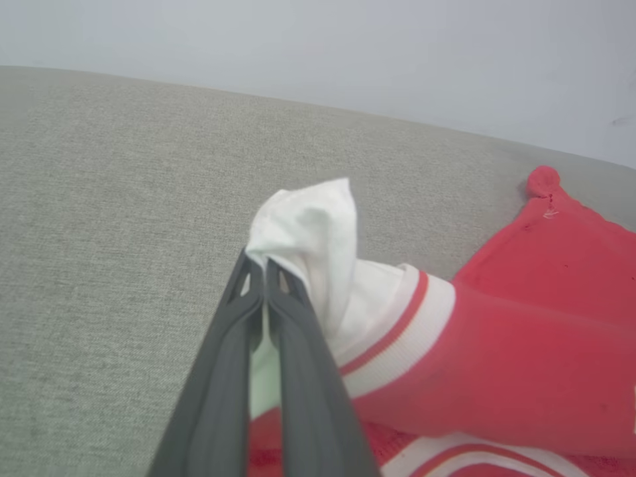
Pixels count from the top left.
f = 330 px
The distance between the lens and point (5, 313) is 13.8cm.
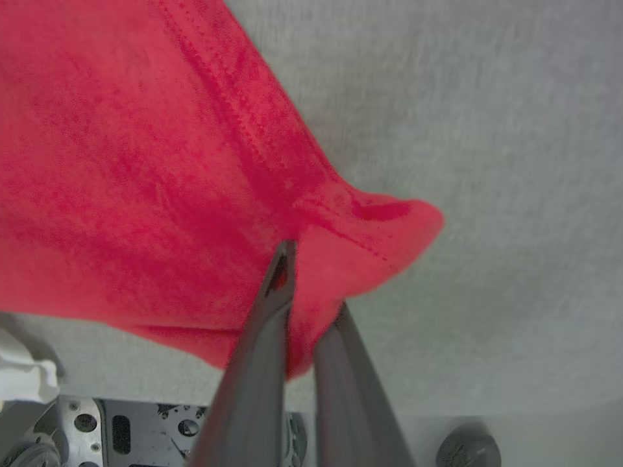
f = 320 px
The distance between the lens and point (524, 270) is 14.6cm.
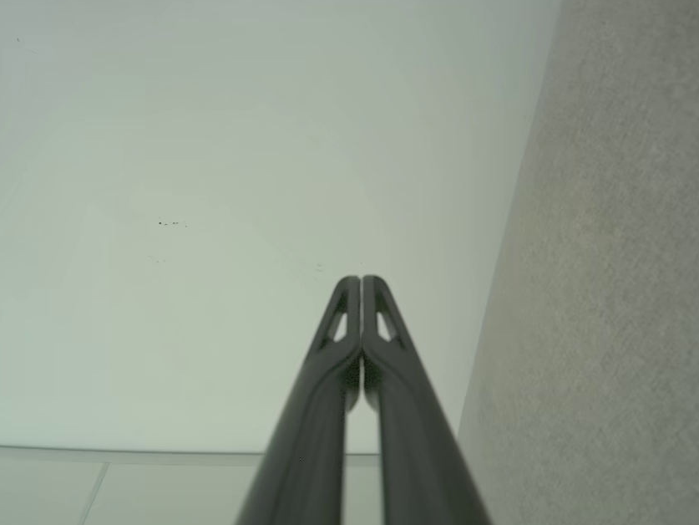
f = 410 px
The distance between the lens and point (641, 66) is 19.8cm.
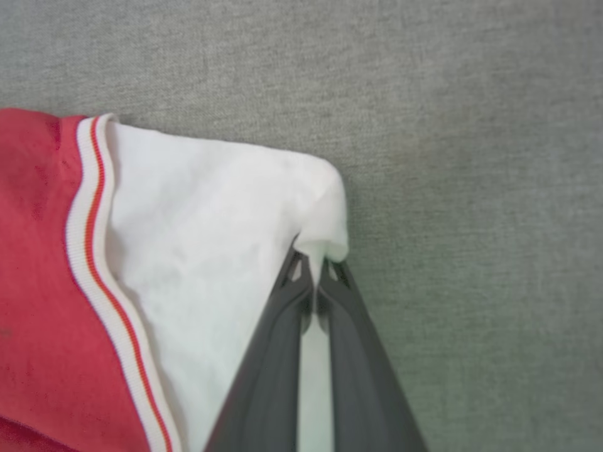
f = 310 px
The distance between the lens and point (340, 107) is 11.1cm.
